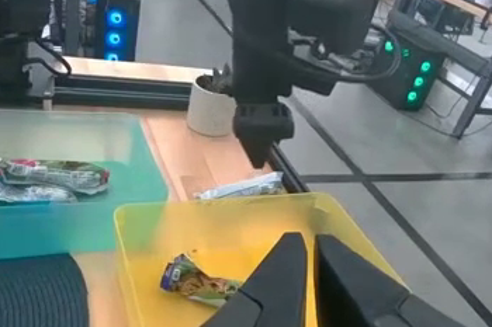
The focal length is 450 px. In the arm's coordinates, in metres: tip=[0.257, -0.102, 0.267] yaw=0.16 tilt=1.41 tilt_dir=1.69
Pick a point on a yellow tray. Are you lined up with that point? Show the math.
Yellow tray: pixel (225, 232)
Going straight down, the gripper lands: below the image
Offset right in the image ≈ 0.008 m
Offset up in the image ≈ 0.330 m
Image right, in the arm's axes = (cos(yaw), sin(yaw)) = (cos(0.16), sin(0.16)) = (0.987, 0.159)
Image up, in the arm's axes = (-sin(yaw), cos(yaw)) = (-0.159, 0.987)
Move = offset right * image right + offset up * image up = 0.008 * (0.987, 0.159) + 0.330 * (-0.159, 0.987) = (-0.045, 0.327) m
Target = tip + move = (0.257, -0.102) + (-0.045, 0.327) = (0.212, 0.225) m
Distance to move = sqrt((-0.045)^2 + 0.327^2) = 0.330 m
Lined up (within 0.02 m)? 0.330 >= 0.02, so no
